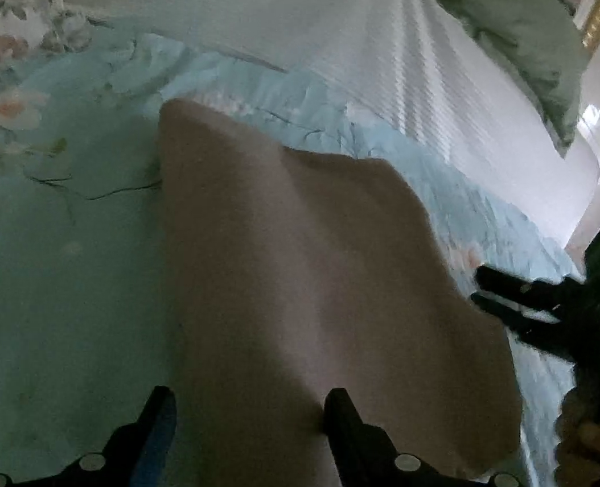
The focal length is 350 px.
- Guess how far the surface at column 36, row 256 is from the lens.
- 16.0 centimeters.
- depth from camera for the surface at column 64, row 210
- 19.1 centimeters.
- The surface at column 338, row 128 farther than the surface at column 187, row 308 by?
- 31.6 centimeters.
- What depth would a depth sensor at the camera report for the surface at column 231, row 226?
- 18.9 centimeters.
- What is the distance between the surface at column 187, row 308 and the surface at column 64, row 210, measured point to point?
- 11.5 centimeters.
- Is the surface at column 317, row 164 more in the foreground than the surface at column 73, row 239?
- No.
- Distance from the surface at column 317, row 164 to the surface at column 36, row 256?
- 24.6 centimeters.
